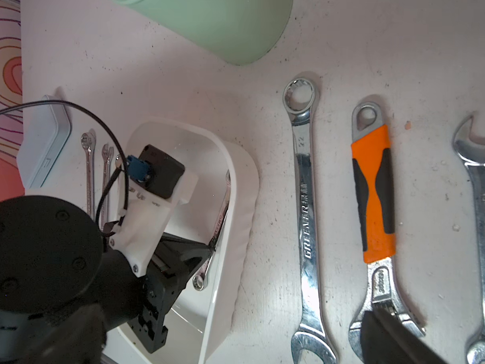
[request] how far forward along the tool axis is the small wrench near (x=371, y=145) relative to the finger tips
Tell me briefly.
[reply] The small wrench near (x=371, y=145): 14.1 centimeters.
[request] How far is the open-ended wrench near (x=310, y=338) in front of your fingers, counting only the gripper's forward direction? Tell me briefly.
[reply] About 9.9 centimeters.
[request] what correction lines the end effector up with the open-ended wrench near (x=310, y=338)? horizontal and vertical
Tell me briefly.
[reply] Move 6.6 centimeters right and 15.8 centimeters down.
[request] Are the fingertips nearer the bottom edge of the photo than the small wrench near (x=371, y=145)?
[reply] Yes.
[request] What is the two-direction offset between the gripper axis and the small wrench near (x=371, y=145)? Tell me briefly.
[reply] Shift 10.5 centimeters right and 0.8 centimeters up.
